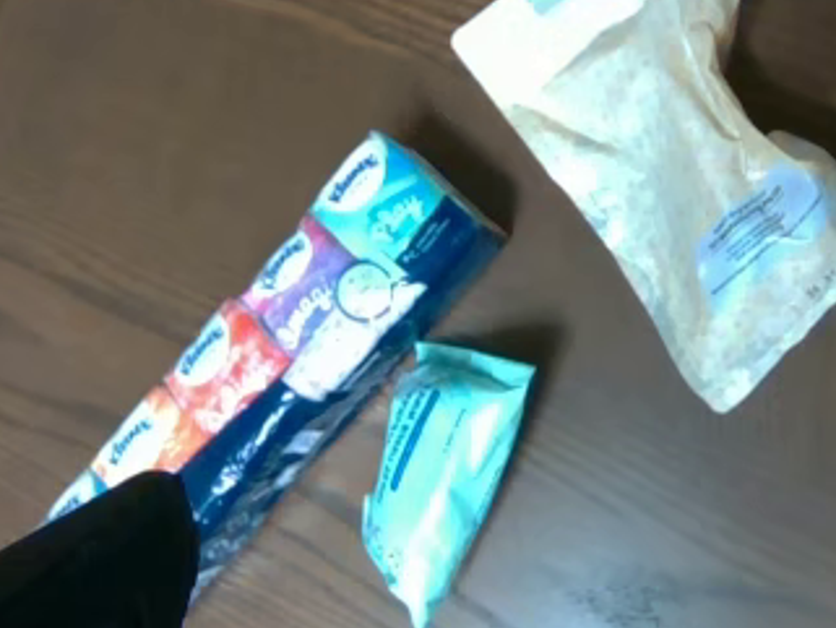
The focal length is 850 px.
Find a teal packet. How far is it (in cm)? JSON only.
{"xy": [444, 470], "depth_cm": 37.0}
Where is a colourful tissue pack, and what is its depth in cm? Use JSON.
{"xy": [287, 350], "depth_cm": 38.6}
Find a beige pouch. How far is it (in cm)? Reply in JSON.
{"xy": [704, 181], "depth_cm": 37.0}
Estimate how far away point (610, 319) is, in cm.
41.5
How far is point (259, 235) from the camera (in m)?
0.47
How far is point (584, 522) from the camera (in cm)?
40.1
